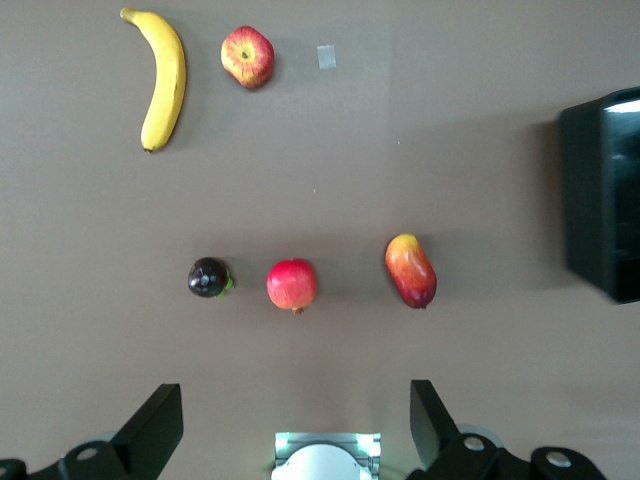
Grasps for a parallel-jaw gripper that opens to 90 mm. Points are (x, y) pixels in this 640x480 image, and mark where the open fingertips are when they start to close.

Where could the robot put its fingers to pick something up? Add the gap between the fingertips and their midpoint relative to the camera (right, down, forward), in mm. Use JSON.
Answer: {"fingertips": [[386, 281], [435, 259]], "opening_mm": 83, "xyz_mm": [138, 41, 610]}

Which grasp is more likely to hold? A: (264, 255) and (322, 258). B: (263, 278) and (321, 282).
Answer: B

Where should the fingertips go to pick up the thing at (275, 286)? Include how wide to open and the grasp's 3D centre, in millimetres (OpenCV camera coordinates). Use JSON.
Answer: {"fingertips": [[264, 276], [320, 288]], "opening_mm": 90, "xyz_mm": [-47, 59, 601]}

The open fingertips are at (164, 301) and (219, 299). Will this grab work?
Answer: No

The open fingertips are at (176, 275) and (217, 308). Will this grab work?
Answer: No

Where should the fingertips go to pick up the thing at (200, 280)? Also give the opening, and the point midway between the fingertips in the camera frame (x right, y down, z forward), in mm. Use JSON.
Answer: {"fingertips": [[190, 258], [232, 291]], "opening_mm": 83, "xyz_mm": [-176, 48, 610]}

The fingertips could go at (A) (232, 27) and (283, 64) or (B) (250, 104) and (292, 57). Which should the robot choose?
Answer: A

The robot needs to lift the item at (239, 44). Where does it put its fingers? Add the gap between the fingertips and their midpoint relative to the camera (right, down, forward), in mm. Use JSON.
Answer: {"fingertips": [[228, 81], [273, 34]], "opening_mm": 87, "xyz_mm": [-98, -253, 524]}

